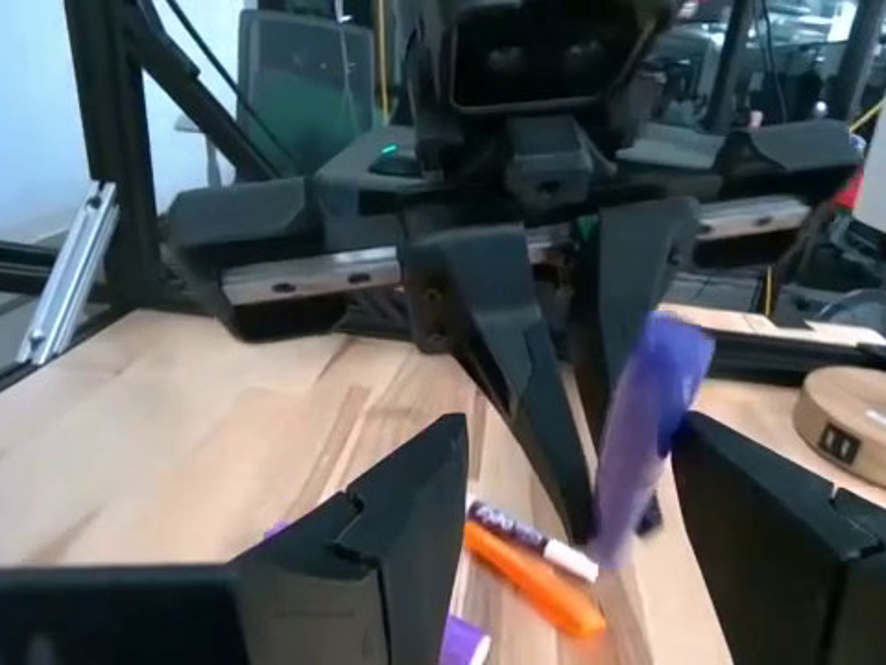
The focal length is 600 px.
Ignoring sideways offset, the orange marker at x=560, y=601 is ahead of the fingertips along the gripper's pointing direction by 4.9 in.
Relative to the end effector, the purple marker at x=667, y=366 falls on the right.
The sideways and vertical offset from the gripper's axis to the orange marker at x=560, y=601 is 0.3 in right and 6.4 in down.
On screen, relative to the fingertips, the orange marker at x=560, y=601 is lower.
